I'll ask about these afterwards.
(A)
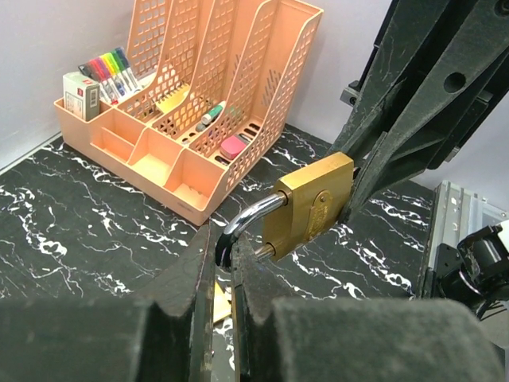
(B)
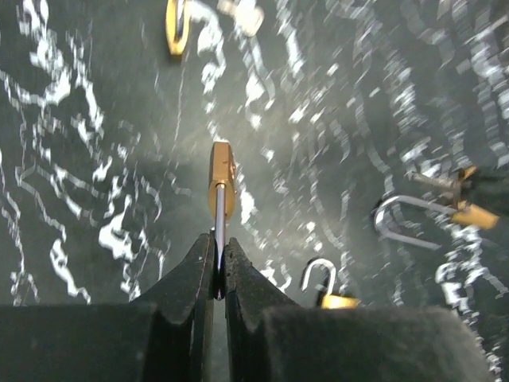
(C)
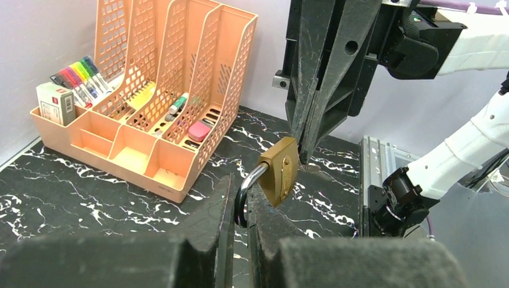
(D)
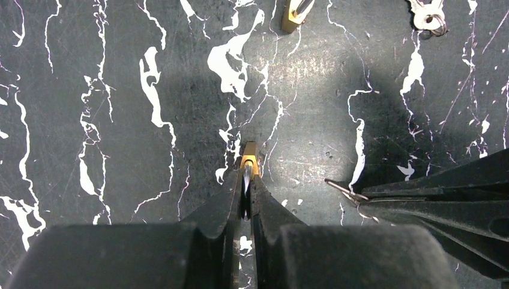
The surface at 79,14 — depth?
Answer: Approximately 16.3 cm.
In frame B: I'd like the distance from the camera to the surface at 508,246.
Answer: 40.7 cm, roughly.
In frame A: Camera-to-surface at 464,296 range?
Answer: It's about 53.7 cm away.
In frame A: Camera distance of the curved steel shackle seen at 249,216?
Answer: Depth: 13.7 cm.
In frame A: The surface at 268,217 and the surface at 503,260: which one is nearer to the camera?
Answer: Closer: the surface at 268,217
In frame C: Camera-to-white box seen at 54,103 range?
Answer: Depth: 52.8 cm.
